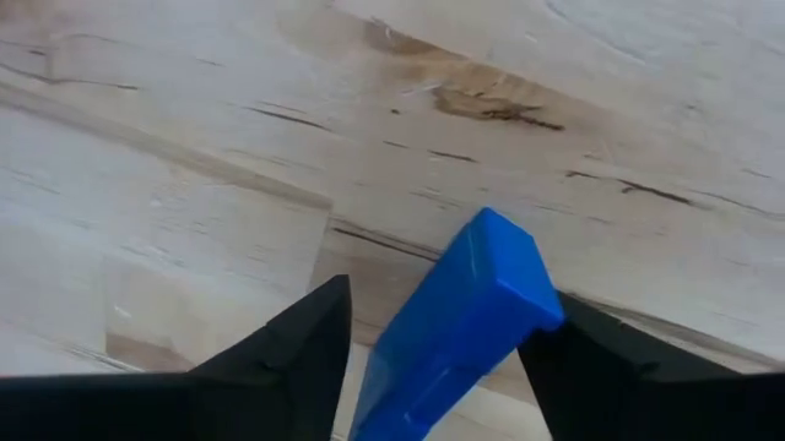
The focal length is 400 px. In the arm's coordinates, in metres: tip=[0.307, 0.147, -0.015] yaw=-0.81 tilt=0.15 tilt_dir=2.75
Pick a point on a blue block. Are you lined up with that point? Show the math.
Blue block: pixel (483, 299)
Going straight down, the gripper lands at: (439, 286)
Offset right in the image ≈ 0.009 m
Offset up in the image ≈ 0.018 m (as if seen from straight overhead; perspective puts the point's pixel below the landing spot)
Image right, in the arm's axes = (cos(yaw), sin(yaw)) = (cos(-0.81), sin(-0.81)) = (0.689, -0.724)
Image up, in the arm's axes = (-sin(yaw), cos(yaw)) = (0.724, 0.689)
Move = offset right × image right + offset up × image up = 0.009 × (0.689, -0.724) + 0.018 × (0.724, 0.689) = (0.019, 0.006) m
Target = tip + move = (0.307, 0.147) + (0.019, 0.006) = (0.326, 0.153) m
Length of the move = √(0.019² + 0.006²) = 0.01992 m
Lined up (within 0.02 m)? 0.01992 < 0.02, so yes
